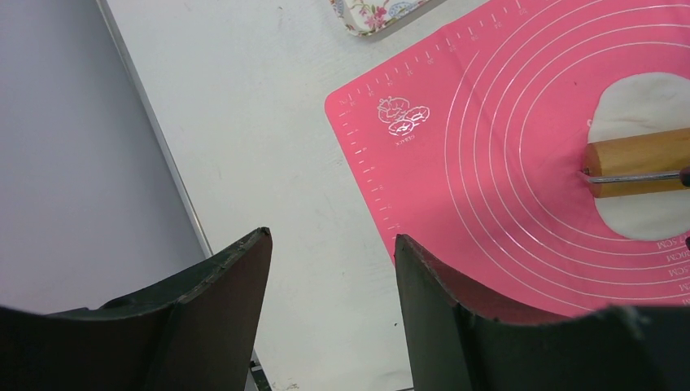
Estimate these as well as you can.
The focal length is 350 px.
Can you tell me which way the gripper should slide sideways to line up with the dough at (643, 107)? right
From the camera's view, is the wooden rolling pin at (655, 152) positioned to the right of the gripper? yes
